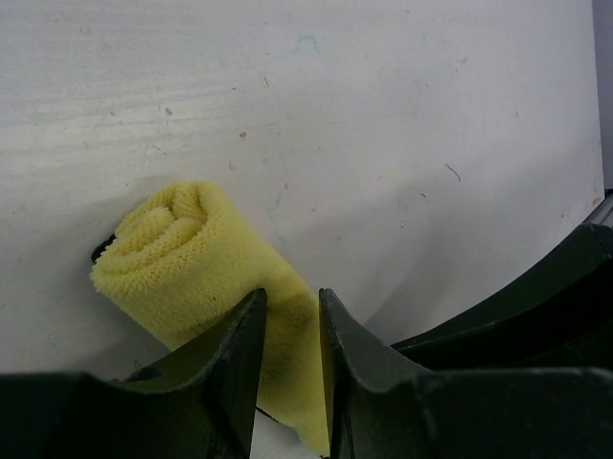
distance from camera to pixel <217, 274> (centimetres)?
12.6 cm
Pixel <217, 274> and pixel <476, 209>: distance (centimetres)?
24.7 cm
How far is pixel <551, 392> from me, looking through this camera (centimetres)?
3.2 cm
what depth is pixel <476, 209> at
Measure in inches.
12.0 in
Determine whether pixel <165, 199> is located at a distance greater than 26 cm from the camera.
No
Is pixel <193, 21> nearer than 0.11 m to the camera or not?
No
